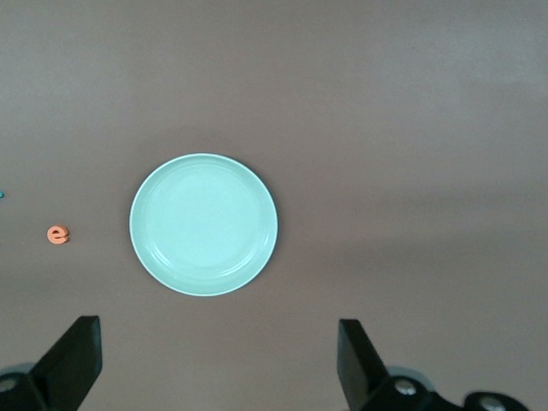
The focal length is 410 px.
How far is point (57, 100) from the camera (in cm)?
53.7
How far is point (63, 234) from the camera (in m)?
0.56
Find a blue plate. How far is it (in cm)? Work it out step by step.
Pixel: (204, 216)
Edges: (129, 224), (277, 224)
Span in the image = 277 - 129 = 148 px
True span ≈ 19.8 cm
Distance from the camera = focal length × true span / span in the image = 410 × 19.8 / 148 = 54.9 cm
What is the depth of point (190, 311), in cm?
58.7
